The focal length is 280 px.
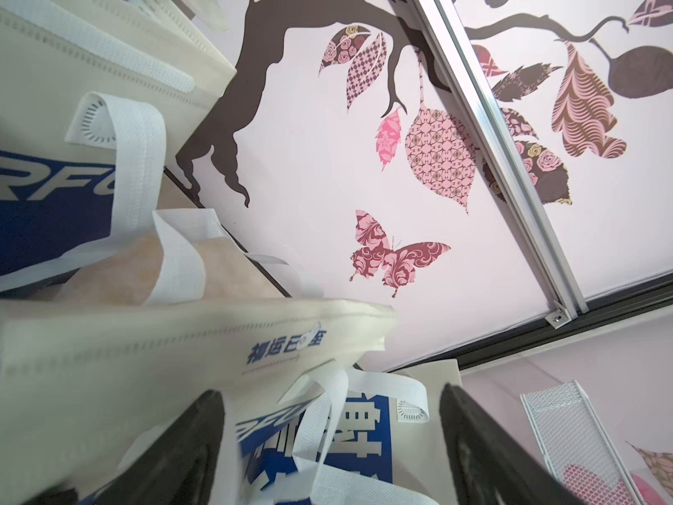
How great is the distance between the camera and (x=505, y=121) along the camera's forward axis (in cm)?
36.4

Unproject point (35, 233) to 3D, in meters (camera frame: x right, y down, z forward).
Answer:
(-0.185, -0.011, 0.170)

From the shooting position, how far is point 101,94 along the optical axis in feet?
0.456

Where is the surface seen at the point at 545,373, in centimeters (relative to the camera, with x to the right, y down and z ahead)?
(36.3, 19.5, 50.7)

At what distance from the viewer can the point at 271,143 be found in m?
0.441

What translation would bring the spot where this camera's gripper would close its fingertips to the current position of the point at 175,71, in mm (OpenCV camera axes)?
(-92, -145, 62)

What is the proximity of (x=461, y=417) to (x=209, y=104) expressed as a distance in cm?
20.7

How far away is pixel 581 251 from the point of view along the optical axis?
1.533 feet

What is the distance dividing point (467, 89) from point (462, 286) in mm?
321

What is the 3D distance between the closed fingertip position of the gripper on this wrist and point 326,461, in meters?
0.231

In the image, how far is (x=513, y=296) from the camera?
536 millimetres

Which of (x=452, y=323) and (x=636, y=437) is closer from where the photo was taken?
(x=636, y=437)

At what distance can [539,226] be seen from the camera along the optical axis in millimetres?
433

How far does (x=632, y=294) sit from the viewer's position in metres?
0.480

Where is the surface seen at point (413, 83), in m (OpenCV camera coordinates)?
(0.103, -0.212, 0.377)

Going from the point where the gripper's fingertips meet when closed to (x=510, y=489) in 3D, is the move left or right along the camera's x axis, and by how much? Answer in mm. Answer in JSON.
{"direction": "right", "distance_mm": 39}

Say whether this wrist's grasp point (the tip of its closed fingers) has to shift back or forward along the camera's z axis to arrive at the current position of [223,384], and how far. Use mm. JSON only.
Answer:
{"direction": "forward", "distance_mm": 45}

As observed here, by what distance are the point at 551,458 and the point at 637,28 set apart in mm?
526

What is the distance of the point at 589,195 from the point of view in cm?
42.2

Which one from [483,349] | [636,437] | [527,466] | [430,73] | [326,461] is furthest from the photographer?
[483,349]

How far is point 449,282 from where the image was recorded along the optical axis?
537 mm

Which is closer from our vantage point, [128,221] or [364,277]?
[128,221]

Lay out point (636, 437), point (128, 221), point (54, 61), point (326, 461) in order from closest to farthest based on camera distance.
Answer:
point (54, 61), point (128, 221), point (326, 461), point (636, 437)

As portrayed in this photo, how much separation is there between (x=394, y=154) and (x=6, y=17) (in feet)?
1.289

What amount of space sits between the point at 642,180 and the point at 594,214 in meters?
0.065

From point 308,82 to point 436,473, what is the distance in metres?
0.442

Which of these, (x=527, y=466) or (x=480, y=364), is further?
(x=480, y=364)
